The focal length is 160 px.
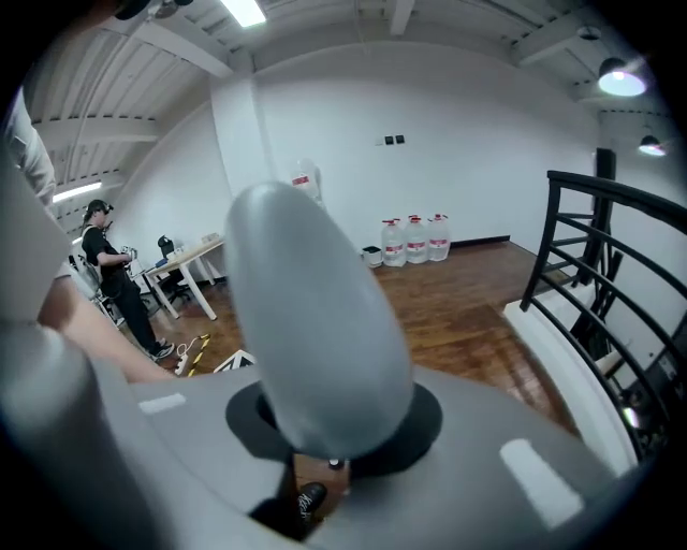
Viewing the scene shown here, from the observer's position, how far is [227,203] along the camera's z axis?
184.1 centimetres

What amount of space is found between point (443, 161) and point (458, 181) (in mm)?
304

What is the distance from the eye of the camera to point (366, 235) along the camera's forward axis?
197.7cm

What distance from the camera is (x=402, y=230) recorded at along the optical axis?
68.34 inches

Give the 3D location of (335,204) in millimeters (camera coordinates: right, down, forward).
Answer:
(-45, -814, 1823)

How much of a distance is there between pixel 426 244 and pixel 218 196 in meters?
2.760

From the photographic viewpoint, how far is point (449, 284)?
1.352m

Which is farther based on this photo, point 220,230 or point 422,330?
point 220,230

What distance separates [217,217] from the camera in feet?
6.364

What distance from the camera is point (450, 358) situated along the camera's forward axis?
0.779 metres

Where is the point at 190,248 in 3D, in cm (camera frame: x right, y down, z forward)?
(-255.9, -42.9, 219.3)

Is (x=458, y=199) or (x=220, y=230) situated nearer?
(x=458, y=199)

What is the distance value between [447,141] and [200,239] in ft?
12.019

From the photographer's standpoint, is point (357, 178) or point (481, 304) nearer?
point (481, 304)

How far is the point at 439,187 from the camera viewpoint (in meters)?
1.604

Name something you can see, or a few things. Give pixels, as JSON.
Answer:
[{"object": "grey handle grip", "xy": [312, 321]}]

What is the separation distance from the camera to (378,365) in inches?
2.65

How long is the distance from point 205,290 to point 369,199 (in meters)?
3.021
